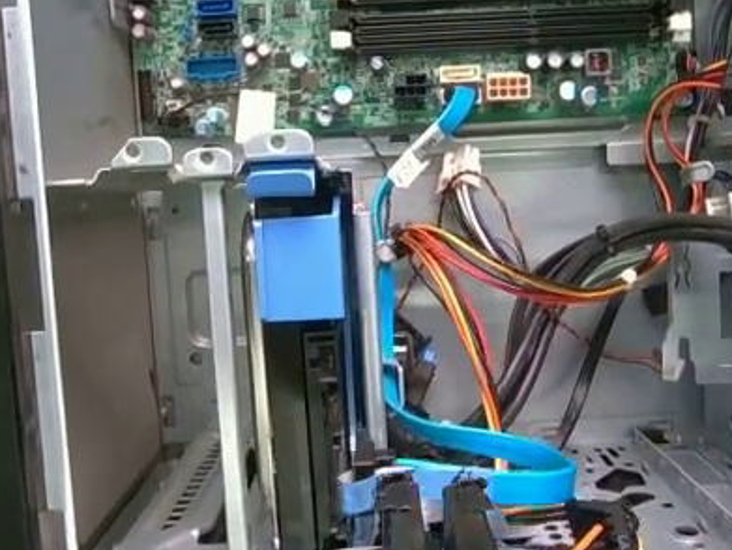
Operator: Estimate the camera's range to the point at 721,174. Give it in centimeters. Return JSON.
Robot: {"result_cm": 29.2}
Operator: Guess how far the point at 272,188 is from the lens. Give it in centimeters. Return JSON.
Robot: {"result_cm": 18.0}
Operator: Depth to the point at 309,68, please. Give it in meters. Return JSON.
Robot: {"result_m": 0.320}
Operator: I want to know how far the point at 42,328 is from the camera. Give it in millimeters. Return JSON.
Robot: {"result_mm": 184}
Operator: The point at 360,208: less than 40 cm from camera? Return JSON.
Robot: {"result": true}
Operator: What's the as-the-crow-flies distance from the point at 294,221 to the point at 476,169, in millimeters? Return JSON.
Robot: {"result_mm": 155}
